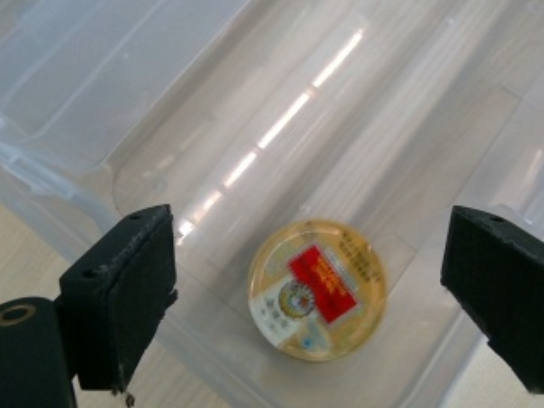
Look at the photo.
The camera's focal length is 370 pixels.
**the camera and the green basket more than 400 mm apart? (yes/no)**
Not in frame

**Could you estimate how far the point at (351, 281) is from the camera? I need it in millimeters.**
179 mm

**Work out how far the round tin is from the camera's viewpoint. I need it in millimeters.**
179 mm

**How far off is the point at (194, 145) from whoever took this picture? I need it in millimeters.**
231 mm

